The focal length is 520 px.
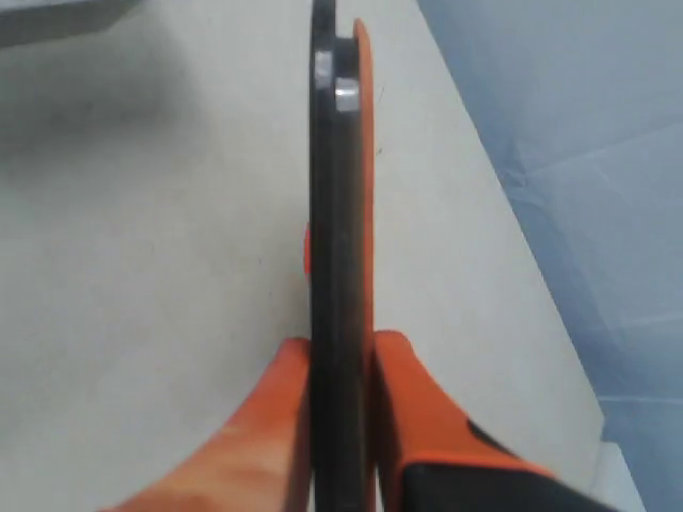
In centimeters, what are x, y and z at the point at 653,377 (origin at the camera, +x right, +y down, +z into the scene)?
(37.5, 17.1, 63.4)

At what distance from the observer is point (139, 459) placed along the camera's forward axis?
0.231 meters

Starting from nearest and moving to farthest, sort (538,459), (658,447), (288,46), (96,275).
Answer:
1. (96,275)
2. (288,46)
3. (538,459)
4. (658,447)

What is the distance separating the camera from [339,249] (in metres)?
0.097

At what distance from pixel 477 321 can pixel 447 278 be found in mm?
54

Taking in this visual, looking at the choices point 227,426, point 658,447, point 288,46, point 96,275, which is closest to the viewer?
point 227,426

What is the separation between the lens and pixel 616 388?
26.36 inches

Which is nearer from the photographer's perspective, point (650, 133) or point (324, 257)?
point (324, 257)

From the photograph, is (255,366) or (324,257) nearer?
(324,257)

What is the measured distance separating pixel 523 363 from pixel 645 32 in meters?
0.326

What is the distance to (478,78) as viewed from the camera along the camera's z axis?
58.0cm

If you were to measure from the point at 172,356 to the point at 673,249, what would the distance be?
52.5cm

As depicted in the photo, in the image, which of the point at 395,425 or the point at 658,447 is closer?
the point at 395,425

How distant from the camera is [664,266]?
56.7 centimetres

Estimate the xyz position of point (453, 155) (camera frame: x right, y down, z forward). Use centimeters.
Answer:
(11.1, -7.7, 51.5)

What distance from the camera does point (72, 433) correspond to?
0.213 meters

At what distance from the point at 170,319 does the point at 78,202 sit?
68mm

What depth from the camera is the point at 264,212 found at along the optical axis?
1.040ft

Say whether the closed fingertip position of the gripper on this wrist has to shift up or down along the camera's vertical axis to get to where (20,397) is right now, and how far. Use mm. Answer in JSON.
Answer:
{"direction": "down", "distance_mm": 29}

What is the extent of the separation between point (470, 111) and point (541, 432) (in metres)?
0.348

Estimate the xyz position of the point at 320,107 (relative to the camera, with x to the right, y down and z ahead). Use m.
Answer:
(-0.003, -0.023, 0.096)

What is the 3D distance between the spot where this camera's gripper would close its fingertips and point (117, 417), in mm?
152

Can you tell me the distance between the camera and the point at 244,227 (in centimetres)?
30.3

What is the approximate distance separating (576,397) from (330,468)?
22.94 inches

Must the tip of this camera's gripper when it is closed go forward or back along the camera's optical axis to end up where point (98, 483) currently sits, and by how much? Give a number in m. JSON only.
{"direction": "forward", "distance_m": 0.097}

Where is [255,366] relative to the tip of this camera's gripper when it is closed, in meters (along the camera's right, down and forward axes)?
(-0.047, 0.039, 0.167)

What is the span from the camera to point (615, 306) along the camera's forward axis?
619 millimetres
